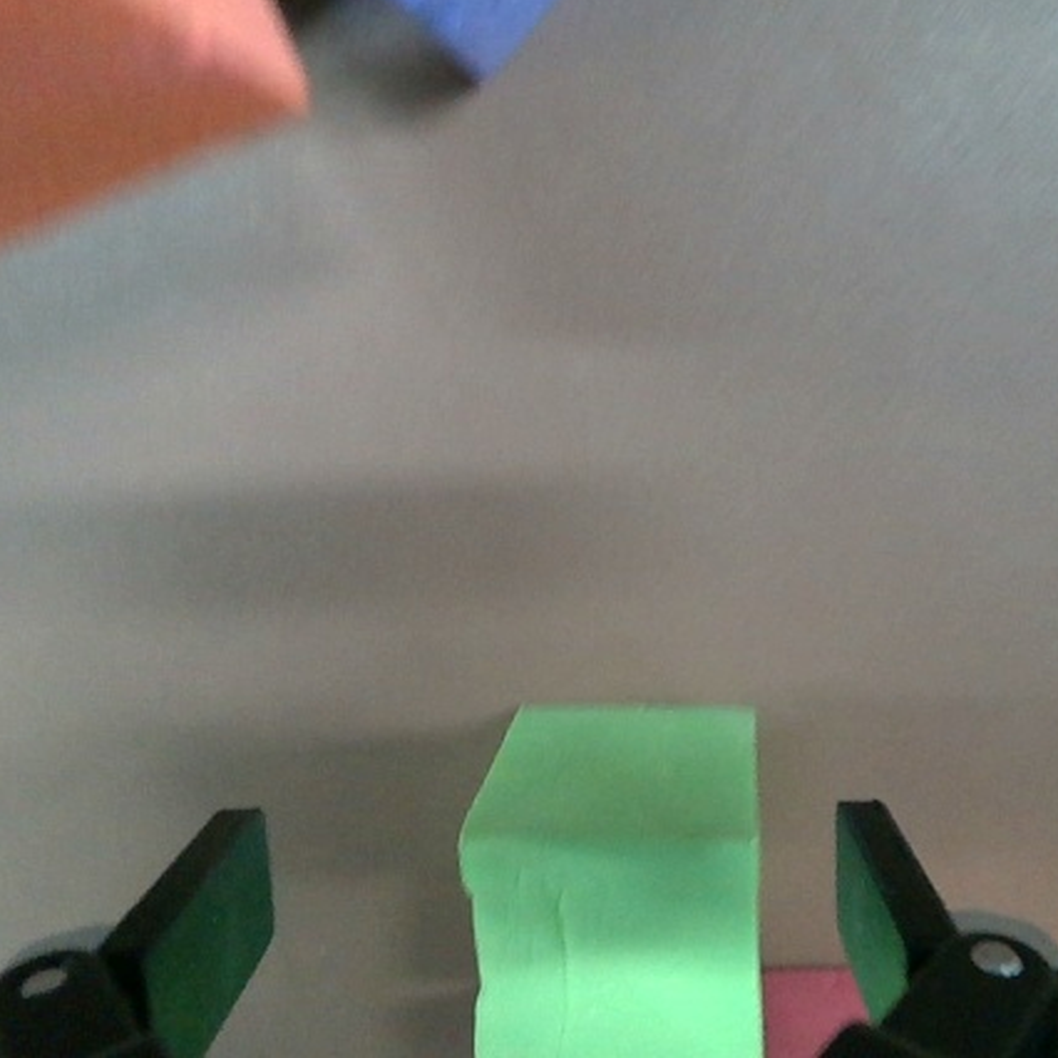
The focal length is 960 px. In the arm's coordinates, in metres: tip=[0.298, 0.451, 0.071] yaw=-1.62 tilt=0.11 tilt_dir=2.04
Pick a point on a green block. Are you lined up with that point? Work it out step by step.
Green block: at (614, 875)
Where the gripper would land: (603, 651)
Gap right in the image ≈ 0.008 m
Gap up in the image ≈ -0.021 m
Image right, in the arm's axes = (cos(yaw), sin(yaw)) = (cos(-1.62), sin(-1.62)) = (-0.049, -0.999)
Image up, in the arm's axes = (-sin(yaw), cos(yaw)) = (0.999, -0.049)
Move = gap right · image right + gap up · image up = 0.008 · (-0.049, -0.999) + (-0.021) · (0.999, -0.049) = (-0.021, -0.007) m
New position = tip + move = (0.298, 0.451) + (-0.021, -0.007) = (0.277, 0.444) m
Distance to move = √((-0.021)² + (-0.007)²) = 0.022 m
Lined up (within 0.02 m)? 0.022 ≥ 0.02, so no
